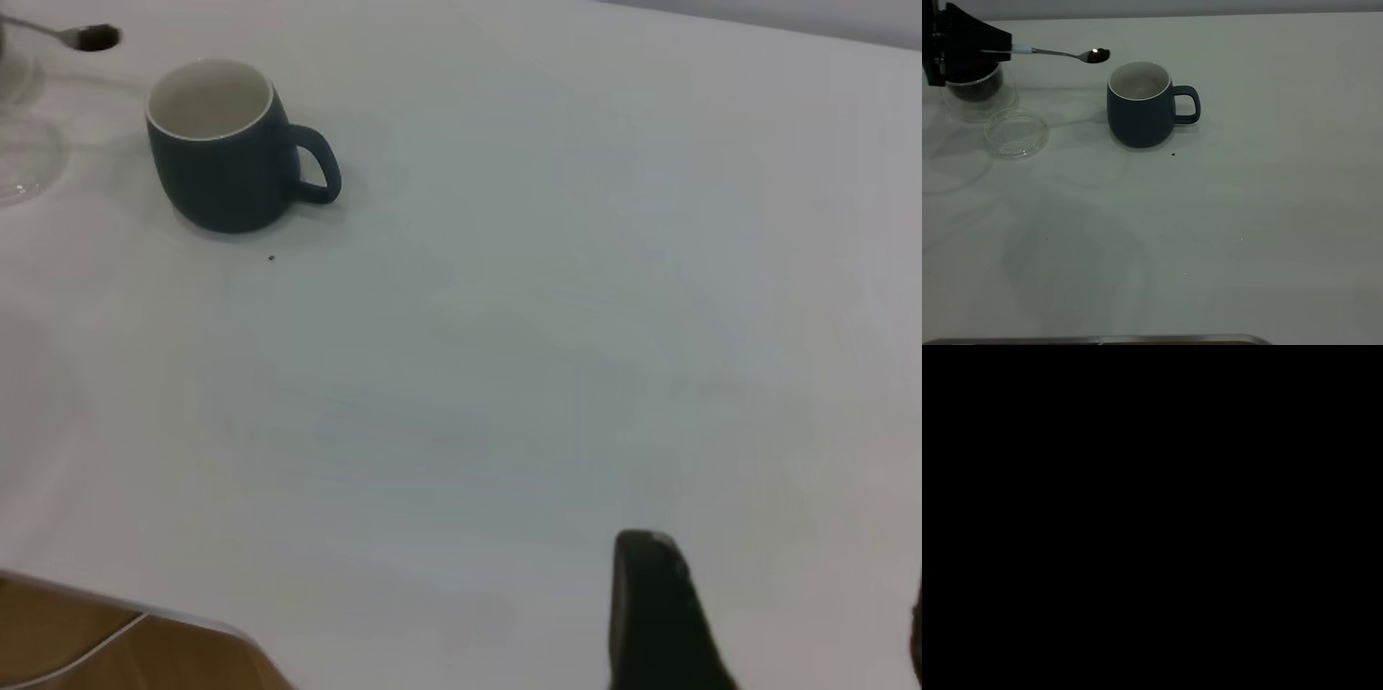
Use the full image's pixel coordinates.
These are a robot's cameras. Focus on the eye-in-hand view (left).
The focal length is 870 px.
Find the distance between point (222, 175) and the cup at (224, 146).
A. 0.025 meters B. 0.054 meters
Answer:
A
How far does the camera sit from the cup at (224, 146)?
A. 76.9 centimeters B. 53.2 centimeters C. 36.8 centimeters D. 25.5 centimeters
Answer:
B
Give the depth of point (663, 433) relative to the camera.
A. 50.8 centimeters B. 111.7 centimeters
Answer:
A
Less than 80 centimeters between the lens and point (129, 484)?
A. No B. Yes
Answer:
B
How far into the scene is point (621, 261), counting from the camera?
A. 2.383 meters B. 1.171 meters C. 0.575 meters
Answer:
C
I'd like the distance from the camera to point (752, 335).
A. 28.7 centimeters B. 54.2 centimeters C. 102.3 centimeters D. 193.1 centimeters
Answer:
B
